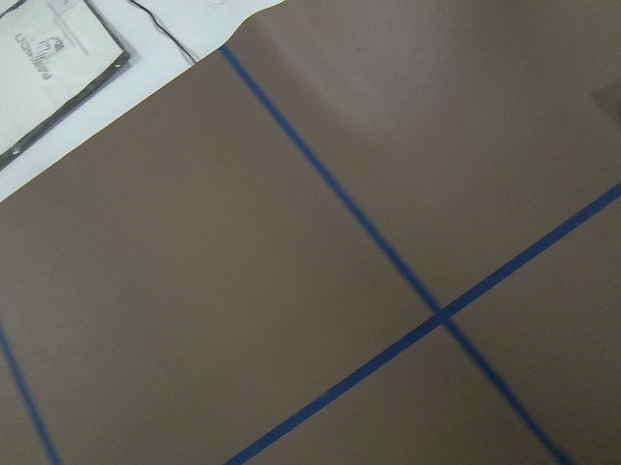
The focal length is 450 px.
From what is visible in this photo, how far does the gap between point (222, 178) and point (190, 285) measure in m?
0.12

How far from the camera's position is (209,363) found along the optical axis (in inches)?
17.11

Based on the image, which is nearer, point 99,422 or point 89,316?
point 99,422

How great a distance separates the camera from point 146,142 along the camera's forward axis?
0.52 metres

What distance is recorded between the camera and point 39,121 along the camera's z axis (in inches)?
27.00

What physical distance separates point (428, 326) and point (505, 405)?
0.09 meters

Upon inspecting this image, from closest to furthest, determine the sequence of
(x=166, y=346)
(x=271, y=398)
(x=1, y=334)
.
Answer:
1. (x=271, y=398)
2. (x=166, y=346)
3. (x=1, y=334)

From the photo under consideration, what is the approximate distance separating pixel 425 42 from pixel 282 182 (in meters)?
0.22

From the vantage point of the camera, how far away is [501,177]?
43.3cm

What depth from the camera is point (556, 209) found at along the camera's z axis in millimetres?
415

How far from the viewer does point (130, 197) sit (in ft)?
1.65

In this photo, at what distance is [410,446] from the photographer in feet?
1.26

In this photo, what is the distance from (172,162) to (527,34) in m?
0.40

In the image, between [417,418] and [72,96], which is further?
[72,96]

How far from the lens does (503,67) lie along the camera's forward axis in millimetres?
465

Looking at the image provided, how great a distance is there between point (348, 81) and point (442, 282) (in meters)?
0.24

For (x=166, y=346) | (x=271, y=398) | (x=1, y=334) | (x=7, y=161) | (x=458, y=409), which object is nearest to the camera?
(x=458, y=409)

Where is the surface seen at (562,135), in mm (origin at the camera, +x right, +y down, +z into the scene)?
(242, -97, 434)

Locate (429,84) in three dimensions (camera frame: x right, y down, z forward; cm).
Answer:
(12.4, -15.8, 47.4)

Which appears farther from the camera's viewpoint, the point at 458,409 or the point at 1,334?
the point at 1,334

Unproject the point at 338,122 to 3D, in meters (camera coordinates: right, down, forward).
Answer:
(0.029, -0.120, 0.481)

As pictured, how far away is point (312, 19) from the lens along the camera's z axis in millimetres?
524

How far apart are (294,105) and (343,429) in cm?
33.4
